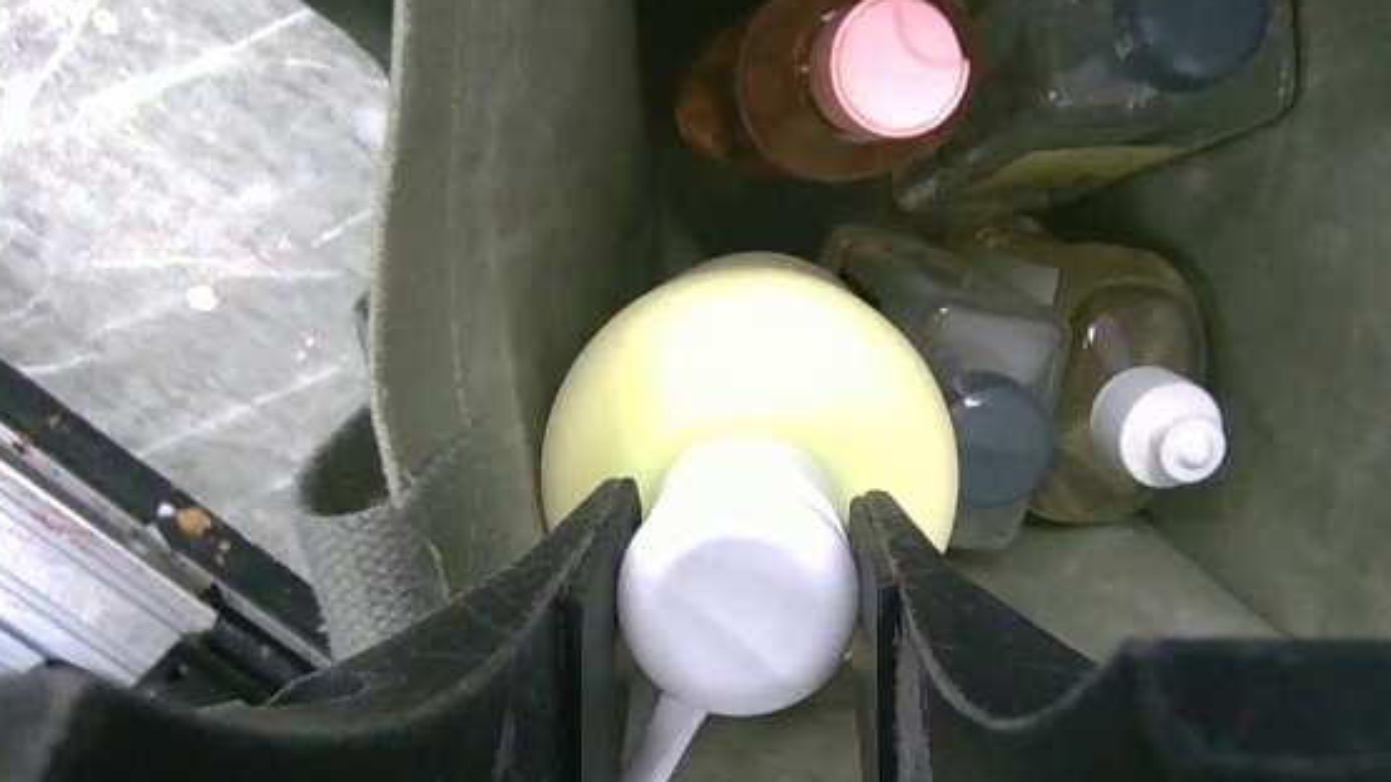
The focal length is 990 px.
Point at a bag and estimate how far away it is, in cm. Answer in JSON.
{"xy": [1377, 239], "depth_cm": 24.7}
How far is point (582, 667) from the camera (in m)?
0.102
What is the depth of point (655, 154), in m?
0.398
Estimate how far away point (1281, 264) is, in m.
0.284
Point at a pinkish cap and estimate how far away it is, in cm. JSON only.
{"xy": [890, 73], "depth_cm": 20.9}
